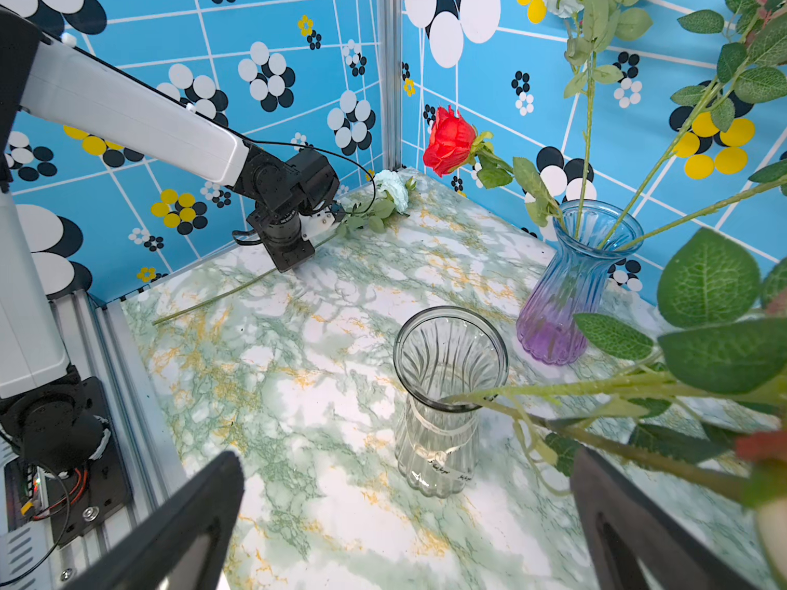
With the gripper at the image centre, which of its sides is more likely to bump the vase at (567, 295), right or left?
Right.
If you ran np.flipud on the photo, which side would the vase appear on, left or right?
Right.
